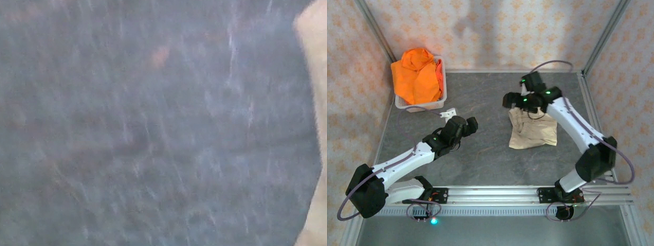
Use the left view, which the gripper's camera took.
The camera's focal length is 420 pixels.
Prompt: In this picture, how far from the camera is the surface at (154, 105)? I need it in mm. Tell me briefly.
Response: The z-distance from the camera to the surface at (154, 105) is 333 mm.

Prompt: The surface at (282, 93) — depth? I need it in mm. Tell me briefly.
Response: The surface at (282, 93) sits 284 mm from the camera.

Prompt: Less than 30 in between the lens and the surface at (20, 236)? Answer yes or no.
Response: Yes.

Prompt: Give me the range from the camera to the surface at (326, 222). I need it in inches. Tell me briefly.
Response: The surface at (326, 222) sits 10.6 in from the camera.

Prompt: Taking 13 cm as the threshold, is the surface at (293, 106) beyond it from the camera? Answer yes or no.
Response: Yes.

